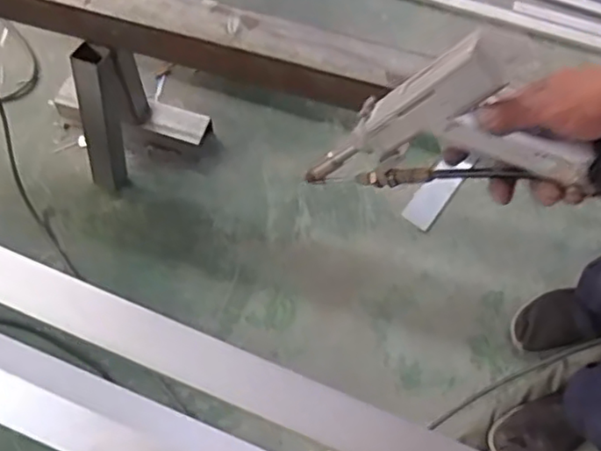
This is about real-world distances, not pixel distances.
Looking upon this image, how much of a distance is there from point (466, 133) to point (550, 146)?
0.063 m

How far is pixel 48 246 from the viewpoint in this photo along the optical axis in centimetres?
117.5

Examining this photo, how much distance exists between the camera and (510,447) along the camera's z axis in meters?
1.021

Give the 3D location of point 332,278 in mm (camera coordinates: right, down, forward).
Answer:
(62, 101, 1198)

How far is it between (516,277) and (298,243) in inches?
16.42

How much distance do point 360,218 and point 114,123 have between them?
1.599 ft

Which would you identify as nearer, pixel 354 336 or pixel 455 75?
pixel 455 75

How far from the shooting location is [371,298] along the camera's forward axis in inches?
46.29

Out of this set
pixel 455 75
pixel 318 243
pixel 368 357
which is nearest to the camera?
pixel 455 75

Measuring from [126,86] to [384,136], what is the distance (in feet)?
2.366

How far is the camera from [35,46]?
1.306 metres

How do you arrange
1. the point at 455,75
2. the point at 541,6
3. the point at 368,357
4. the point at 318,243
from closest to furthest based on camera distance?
1. the point at 455,75
2. the point at 368,357
3. the point at 318,243
4. the point at 541,6

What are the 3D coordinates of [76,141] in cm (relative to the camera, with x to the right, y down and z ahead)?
(-43.8, -16.4, 127.0)

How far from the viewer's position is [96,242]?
117.6 cm

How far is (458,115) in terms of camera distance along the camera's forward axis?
0.480 m

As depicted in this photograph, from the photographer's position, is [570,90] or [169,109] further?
[169,109]

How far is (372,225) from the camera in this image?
124.2 cm

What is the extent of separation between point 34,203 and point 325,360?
62.4 cm

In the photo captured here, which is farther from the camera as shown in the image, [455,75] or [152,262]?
[152,262]

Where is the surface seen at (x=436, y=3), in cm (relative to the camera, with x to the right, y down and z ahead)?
(30.4, -49.5, 142.7)

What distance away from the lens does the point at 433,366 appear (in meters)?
1.120

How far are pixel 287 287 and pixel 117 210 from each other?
350mm

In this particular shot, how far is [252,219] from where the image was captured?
123.5 cm
